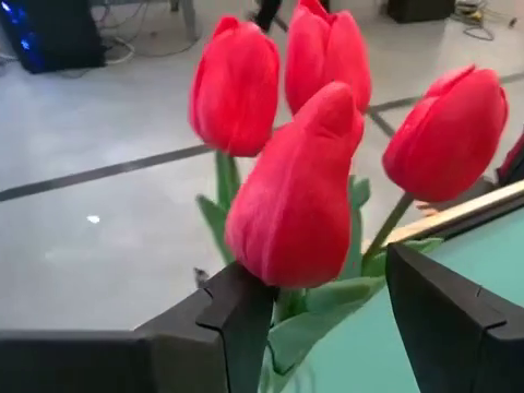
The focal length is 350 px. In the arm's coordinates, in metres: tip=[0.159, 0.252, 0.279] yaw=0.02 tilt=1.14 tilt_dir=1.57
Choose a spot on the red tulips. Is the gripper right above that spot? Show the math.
Red tulips: pixel (295, 197)
Going straight down, the gripper lands at: (335, 261)
Gap right in the image ≈ -0.013 m
Gap up in the image ≈ -0.010 m, after correcting for the viewing angle (in raw pixels, the point is above the landing spot)
Image right, in the arm's axes = (cos(yaw), sin(yaw)) = (cos(0.02), sin(0.02)) = (1.000, 0.020)
Image up, in the arm's axes = (-sin(yaw), cos(yaw)) = (-0.020, 1.000)
Move = gap right × image right + gap up × image up = -0.013 × (1.000, 0.020) + (-0.010) × (-0.020, 1.000) = (-0.013, -0.010) m
Target = tip + move = (0.159, 0.252) + (-0.013, -0.010) = (0.146, 0.242) m
Length of the move = √((-0.013)² + (-0.010)²) = 0.016 m
Lined up (within 0.02 m)? 0.016 < 0.02, so yes
